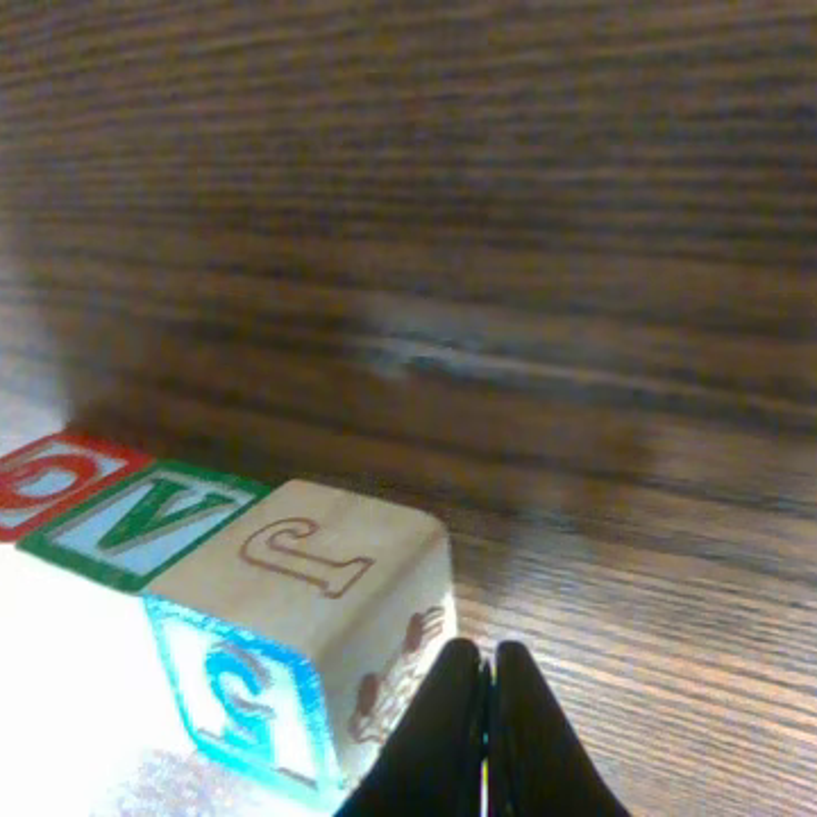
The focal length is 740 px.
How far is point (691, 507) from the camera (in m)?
0.087
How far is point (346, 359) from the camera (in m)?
0.103
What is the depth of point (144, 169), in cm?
10.6
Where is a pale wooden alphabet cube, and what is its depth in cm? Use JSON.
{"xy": [302, 620], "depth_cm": 9.0}
